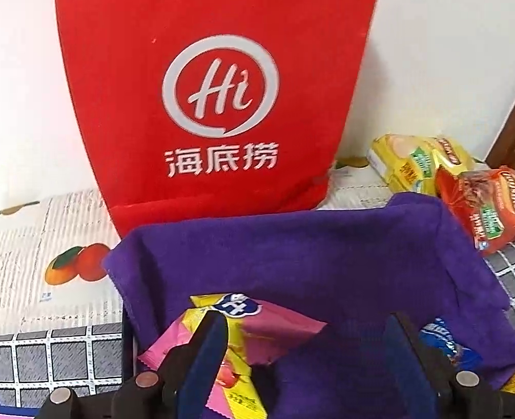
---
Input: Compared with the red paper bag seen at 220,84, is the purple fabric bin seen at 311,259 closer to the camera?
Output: no
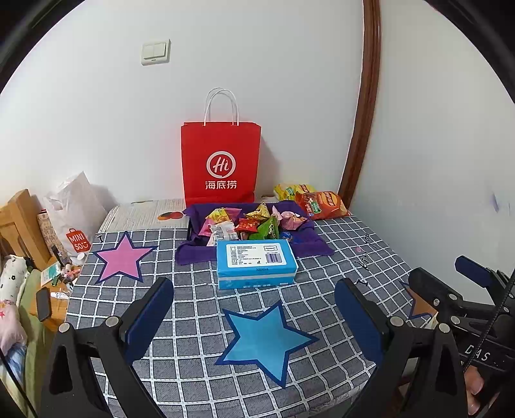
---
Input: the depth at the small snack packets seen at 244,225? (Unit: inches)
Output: roughly 19.3 inches
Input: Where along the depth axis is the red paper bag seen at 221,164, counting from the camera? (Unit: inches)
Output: roughly 21.7 inches
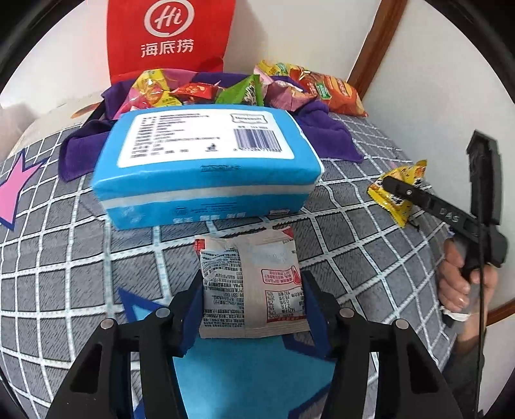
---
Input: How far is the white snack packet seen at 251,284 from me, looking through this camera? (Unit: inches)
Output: roughly 4.2 inches
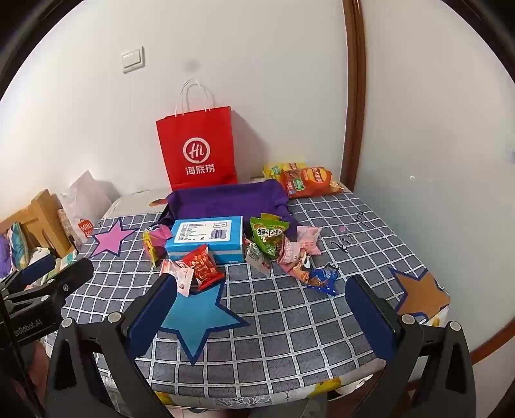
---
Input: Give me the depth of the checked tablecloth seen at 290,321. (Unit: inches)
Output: roughly 11.1 inches
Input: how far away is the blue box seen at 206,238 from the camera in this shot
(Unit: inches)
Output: roughly 14.6 inches
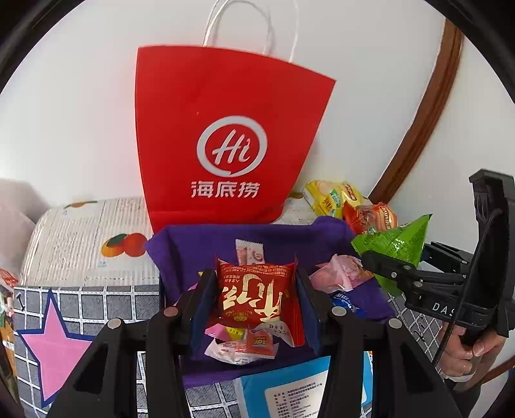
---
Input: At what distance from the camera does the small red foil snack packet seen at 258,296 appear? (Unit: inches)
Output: roughly 4.0 inches
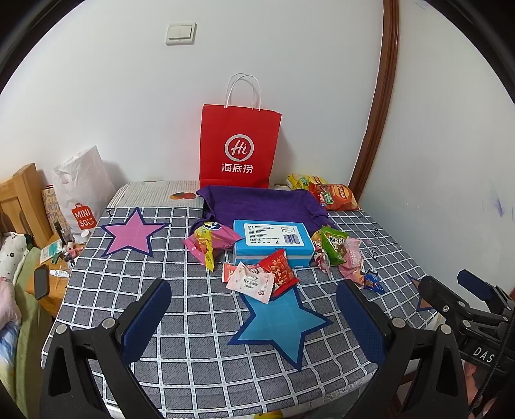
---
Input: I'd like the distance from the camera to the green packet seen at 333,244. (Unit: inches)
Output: roughly 14.8 inches
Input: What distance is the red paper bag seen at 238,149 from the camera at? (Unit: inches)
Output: roughly 21.6 inches
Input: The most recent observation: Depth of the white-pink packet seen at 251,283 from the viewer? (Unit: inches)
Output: roughly 12.9 inches
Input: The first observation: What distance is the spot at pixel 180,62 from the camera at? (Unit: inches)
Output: roughly 7.7 inches
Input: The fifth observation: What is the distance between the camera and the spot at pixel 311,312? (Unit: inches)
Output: roughly 3.0 inches
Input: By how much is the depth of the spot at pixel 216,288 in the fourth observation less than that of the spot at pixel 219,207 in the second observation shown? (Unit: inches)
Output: 10.0 inches
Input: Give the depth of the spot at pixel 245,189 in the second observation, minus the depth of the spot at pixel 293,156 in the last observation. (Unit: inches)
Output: -4.3 inches
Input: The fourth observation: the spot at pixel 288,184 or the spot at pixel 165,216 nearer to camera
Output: the spot at pixel 165,216
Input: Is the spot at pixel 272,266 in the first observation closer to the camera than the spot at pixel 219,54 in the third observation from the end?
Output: yes
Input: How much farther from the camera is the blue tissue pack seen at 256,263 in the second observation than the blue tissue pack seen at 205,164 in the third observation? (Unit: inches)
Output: 10.4 inches
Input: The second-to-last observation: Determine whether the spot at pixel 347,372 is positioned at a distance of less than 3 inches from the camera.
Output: yes
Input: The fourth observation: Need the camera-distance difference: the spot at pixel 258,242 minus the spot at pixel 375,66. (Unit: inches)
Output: roughly -3.7 inches
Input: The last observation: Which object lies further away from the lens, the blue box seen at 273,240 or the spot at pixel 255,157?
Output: the spot at pixel 255,157
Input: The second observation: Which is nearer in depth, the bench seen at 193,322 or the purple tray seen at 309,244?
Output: the bench
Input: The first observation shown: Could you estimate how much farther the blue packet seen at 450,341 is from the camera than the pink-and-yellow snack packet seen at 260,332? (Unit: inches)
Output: roughly 1.2 inches
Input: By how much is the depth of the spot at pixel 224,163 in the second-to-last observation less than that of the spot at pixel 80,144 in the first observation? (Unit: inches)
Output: 3.6 inches
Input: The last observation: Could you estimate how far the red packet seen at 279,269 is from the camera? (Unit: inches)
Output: roughly 13.6 inches
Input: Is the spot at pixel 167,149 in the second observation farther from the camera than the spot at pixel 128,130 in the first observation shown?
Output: yes
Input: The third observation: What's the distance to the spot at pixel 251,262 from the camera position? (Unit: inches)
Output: roughly 4.4 inches
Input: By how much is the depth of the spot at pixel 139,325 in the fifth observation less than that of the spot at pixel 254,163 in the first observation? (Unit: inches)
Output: 8.2 inches
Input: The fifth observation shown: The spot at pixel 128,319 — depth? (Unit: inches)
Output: roughly 7.5 inches
